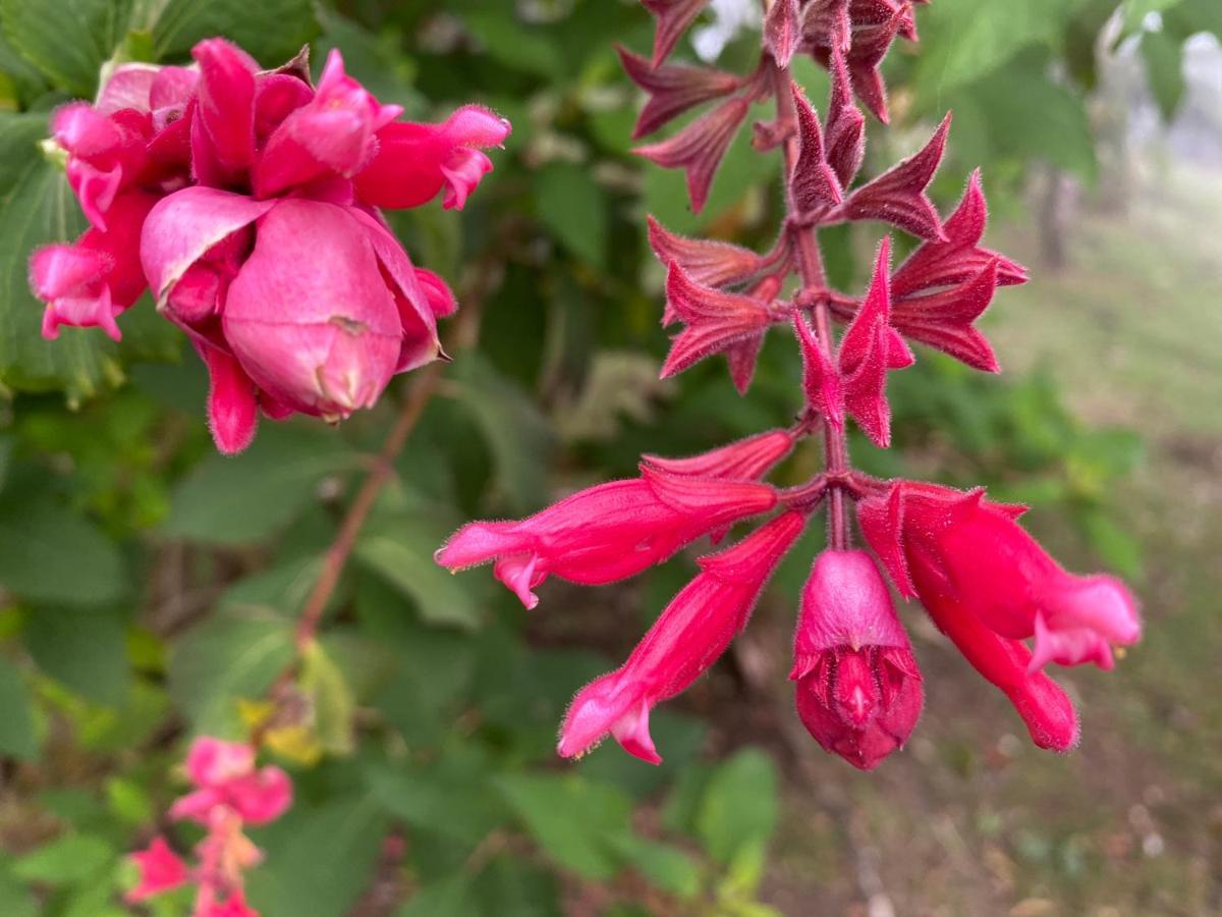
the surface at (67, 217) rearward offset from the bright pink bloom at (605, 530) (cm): 3.1
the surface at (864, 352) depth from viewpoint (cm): 14.8
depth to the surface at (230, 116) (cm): 14.3
